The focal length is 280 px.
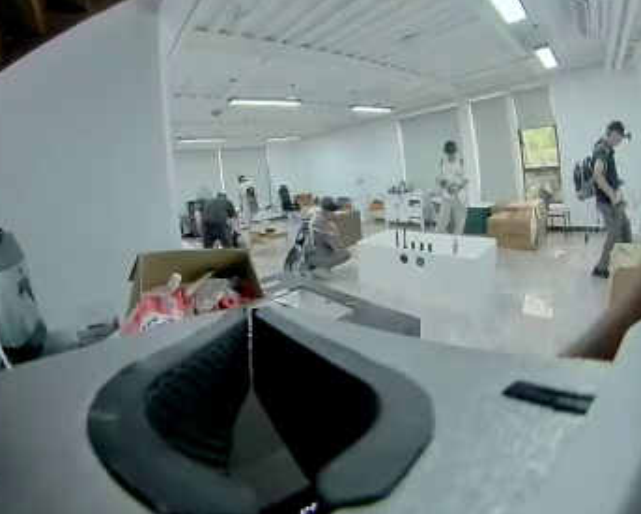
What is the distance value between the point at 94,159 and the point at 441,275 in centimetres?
289.4

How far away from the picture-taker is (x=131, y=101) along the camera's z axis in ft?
3.867

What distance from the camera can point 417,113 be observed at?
5027mm

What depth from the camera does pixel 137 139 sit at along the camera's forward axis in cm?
126.3

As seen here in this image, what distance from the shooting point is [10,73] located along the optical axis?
64.6cm

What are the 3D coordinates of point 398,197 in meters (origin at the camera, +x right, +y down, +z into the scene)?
(1.449, -1.033, 5.183)

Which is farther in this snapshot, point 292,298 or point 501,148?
point 501,148

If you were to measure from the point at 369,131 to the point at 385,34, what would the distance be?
2.675 metres

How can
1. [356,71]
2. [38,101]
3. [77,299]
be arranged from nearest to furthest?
[38,101] < [77,299] < [356,71]

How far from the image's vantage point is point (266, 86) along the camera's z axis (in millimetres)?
3481

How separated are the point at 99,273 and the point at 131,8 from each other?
1635 mm

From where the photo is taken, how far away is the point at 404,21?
223.5 cm

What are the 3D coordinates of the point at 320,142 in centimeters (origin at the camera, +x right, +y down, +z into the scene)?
(6.8, -227.2, 545.9)

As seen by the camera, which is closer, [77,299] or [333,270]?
[77,299]

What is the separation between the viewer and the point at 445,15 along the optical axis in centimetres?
217.3

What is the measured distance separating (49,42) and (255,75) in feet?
8.748

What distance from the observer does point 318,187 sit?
564.6cm

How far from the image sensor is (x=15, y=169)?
83.6 cm

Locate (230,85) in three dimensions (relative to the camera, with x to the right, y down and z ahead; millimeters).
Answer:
(-1168, -2349, 3254)

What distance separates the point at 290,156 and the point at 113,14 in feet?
15.785

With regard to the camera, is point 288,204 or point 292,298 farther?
point 288,204

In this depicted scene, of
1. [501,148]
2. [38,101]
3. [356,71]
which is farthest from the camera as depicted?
[501,148]

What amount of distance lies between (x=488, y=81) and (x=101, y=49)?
578.7 centimetres
